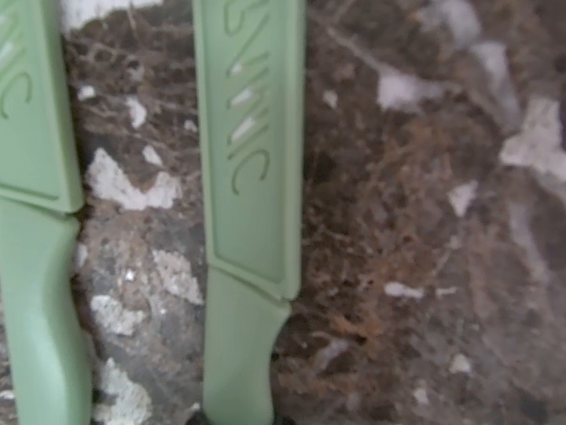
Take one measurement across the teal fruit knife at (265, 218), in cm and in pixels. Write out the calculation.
Physical size ~ 2.0 cm
Endpoints: (205, 217), (300, 219)
Size in pixels = sqrt((300 - 205)**2 + (219 - 217)**2) = 95 px
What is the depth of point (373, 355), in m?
0.09
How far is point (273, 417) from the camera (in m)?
0.09
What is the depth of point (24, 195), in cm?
8.2
